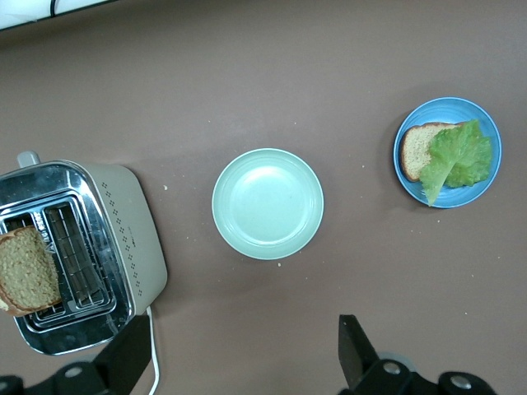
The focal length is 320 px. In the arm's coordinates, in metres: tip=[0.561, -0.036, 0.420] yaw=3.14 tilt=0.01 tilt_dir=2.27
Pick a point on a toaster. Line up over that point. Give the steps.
Toaster: pixel (88, 210)
Going straight down, the gripper lands at: (258, 212)
Offset right in the image ≈ -0.215 m
Offset up in the image ≈ 0.033 m
Image right, in the arm's axes = (cos(yaw), sin(yaw)) = (cos(3.14), sin(3.14)) = (-1.000, 0.002)
Image up, in the arm's axes = (-sin(yaw), cos(yaw)) = (-0.002, -1.000)
Move = offset right × image right + offset up × image up = -0.215 × (-1.000, 0.002) + 0.033 × (-0.002, -1.000) = (0.215, -0.033) m
New position = tip + move = (0.561, -0.036) + (0.215, -0.033) = (0.776, -0.069) m
Length of the move = √(0.215² + (-0.033)²) = 0.218 m
Lined up before moving (within 0.02 m)? 0.218 ≥ 0.02, so no
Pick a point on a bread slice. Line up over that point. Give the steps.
Bread slice: pixel (28, 271)
Going straight down, the gripper lands at: (258, 212)
Offset right in the image ≈ -0.288 m
Offset up in the image ≈ -0.041 m
Image right, in the arm's axes = (cos(yaw), sin(yaw)) = (cos(3.14), sin(3.14)) = (-1.000, 0.002)
Image up, in the arm's axes = (-sin(yaw), cos(yaw)) = (-0.002, -1.000)
Move = offset right × image right + offset up × image up = -0.288 × (-1.000, 0.002) + (-0.041) × (-0.002, -1.000) = (0.288, 0.040) m
New position = tip + move = (0.561, -0.036) + (0.288, 0.040) = (0.849, 0.004) m
Length of the move = √(0.288² + 0.040²) = 0.291 m
Lined up before moving (within 0.02 m)? 0.291 ≥ 0.02, so no
